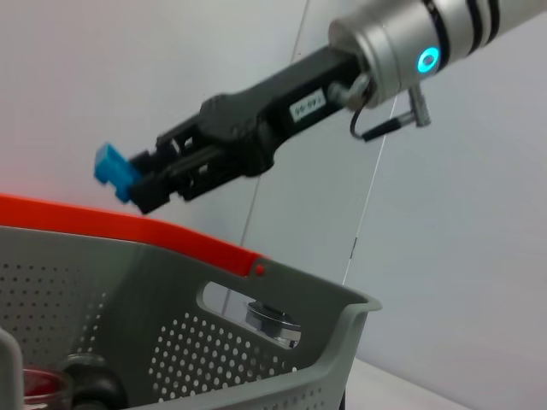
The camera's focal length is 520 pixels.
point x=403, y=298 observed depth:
0.927 m
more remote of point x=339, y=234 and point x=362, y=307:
Point x=339, y=234
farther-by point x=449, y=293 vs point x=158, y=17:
0.406 m
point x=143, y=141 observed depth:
0.499 m
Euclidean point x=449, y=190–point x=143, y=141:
0.598 m
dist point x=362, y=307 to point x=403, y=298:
0.636 m
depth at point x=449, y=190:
0.910 m
